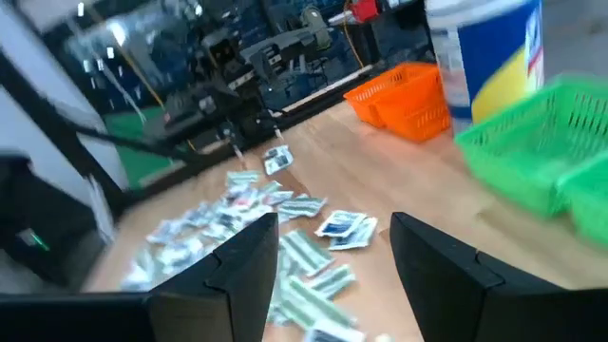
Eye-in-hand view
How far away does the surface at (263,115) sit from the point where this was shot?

about 0.795 metres

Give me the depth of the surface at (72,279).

about 0.557 metres

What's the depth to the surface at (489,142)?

about 0.347 metres

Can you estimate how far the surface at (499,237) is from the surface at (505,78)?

about 0.172 metres

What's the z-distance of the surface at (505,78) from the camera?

about 0.332 metres

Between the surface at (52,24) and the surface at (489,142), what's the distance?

about 3.947 metres

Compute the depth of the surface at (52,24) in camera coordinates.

about 2.915 metres

